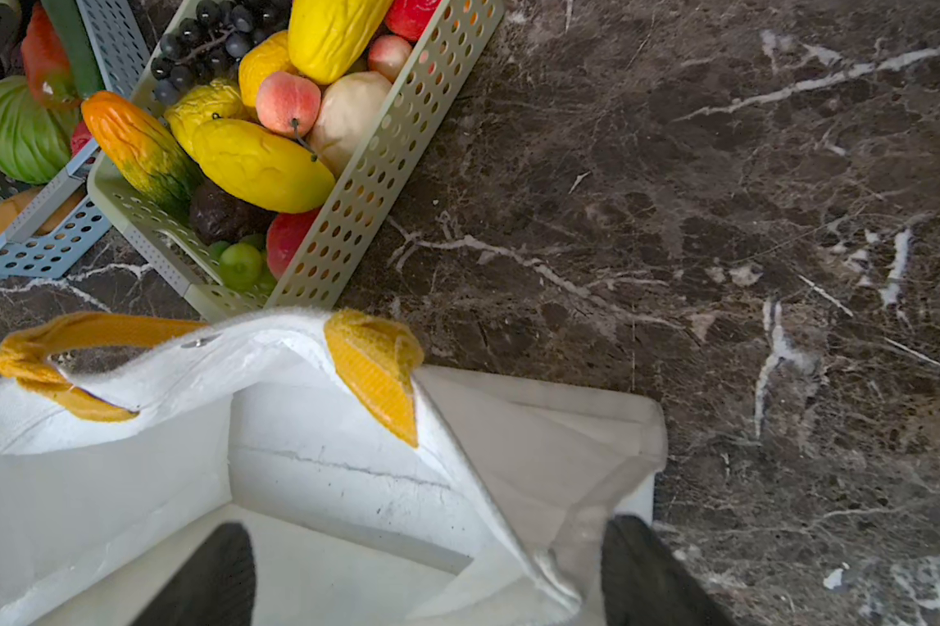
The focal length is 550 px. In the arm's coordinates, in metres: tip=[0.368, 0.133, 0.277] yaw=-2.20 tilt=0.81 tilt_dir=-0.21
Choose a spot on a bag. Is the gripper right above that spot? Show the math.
Bag: at (421, 490)
Spot straight below the gripper: (597, 434)
Gap right in the picture ~ -0.114 m
Gap up in the picture ~ -0.034 m
Picture right, in the arm's axes = (cos(yaw), sin(yaw)) = (cos(-2.20), sin(-2.20)) = (-0.589, -0.808)
Picture up, in the arm's axes = (-sin(yaw), cos(yaw)) = (0.808, -0.589)
Move = gap right * picture right + gap up * picture up = -0.114 * (-0.589, -0.808) + (-0.034) * (0.808, -0.589) = (0.040, 0.112) m
New position = tip + move = (0.368, 0.133) + (0.040, 0.112) = (0.408, 0.245) m
Length of the move = sqrt(0.040**2 + 0.112**2) = 0.119 m
Lined up (within 0.02 m)? 0.119 >= 0.02, so no
